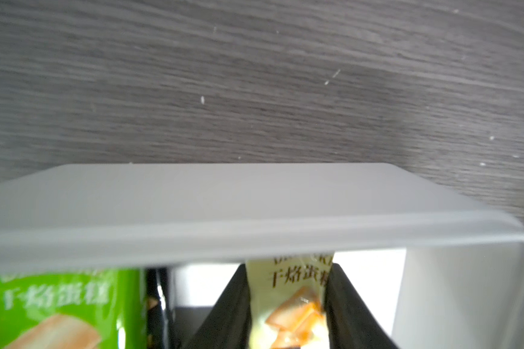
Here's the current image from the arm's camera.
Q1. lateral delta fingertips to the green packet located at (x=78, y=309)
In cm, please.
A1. left by 6.4 cm

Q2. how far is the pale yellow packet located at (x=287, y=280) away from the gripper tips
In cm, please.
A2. 2.5 cm

